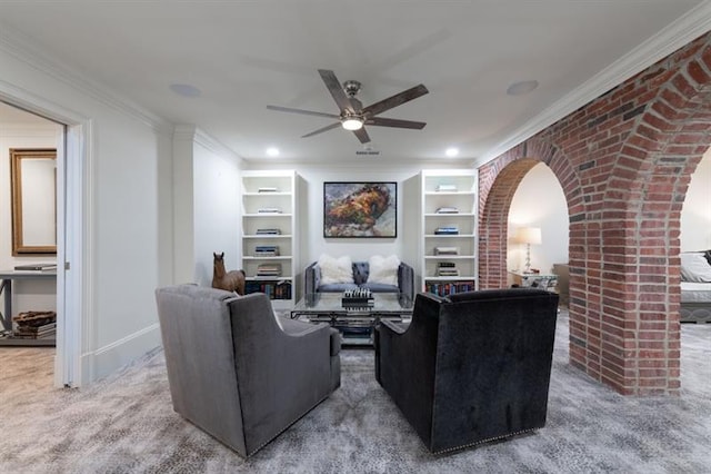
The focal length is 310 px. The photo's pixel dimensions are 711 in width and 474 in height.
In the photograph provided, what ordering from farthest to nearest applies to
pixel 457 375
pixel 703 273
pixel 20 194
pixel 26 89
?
pixel 703 273
pixel 20 194
pixel 26 89
pixel 457 375

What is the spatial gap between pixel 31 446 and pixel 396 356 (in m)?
2.20

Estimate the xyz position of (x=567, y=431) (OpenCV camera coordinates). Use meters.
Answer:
(1.33, 1.21, 1.97)

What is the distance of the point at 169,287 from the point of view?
1.89 metres

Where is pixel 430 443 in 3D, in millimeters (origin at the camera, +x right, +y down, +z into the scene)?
(399, 1096, 1672)

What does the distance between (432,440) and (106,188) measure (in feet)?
10.5

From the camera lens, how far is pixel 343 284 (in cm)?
485

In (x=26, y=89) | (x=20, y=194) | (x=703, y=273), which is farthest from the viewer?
(x=703, y=273)

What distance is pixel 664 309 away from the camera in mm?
2332

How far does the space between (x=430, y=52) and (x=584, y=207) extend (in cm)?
185

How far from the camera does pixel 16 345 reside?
342cm

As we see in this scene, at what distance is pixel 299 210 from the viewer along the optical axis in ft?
17.9

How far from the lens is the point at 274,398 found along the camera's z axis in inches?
71.4

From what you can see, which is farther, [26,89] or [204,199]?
[204,199]

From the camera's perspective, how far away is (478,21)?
72.8 inches

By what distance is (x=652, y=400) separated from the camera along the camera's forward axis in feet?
7.54

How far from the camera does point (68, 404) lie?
228 cm

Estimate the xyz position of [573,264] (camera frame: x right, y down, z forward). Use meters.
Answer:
(1.99, 0.25, 2.86)

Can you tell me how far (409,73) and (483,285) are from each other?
3.65m

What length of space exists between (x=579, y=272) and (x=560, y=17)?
2.02 metres

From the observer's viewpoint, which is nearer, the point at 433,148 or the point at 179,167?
the point at 179,167

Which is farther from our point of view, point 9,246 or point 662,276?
point 9,246

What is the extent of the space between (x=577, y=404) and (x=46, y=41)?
173 inches
